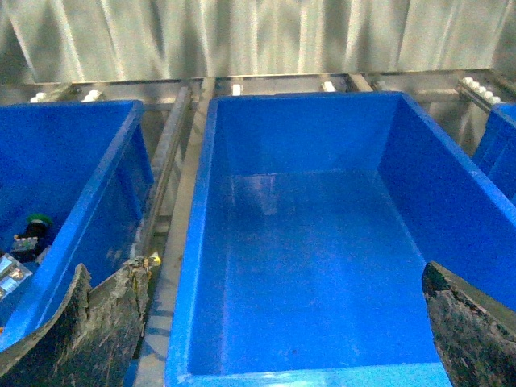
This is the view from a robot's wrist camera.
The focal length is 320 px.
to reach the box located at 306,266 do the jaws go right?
Yes.
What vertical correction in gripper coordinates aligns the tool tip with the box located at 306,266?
Move the gripper 284 mm down.
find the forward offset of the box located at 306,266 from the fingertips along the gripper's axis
Something like 315 mm.
